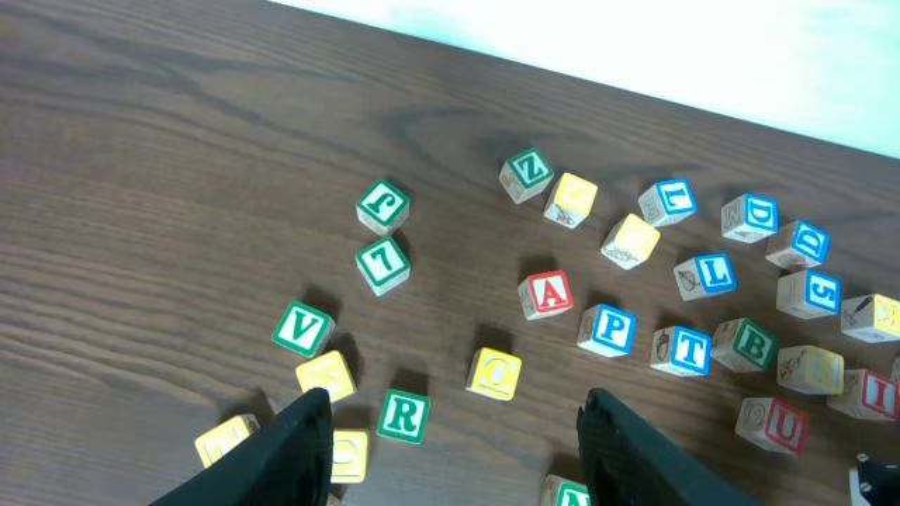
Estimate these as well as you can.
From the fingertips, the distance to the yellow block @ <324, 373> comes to 229 mm.
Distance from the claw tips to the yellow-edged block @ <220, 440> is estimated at 250 mm.
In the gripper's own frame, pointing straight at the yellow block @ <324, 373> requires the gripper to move down.
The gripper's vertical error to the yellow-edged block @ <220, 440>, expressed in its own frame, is 157 mm down.
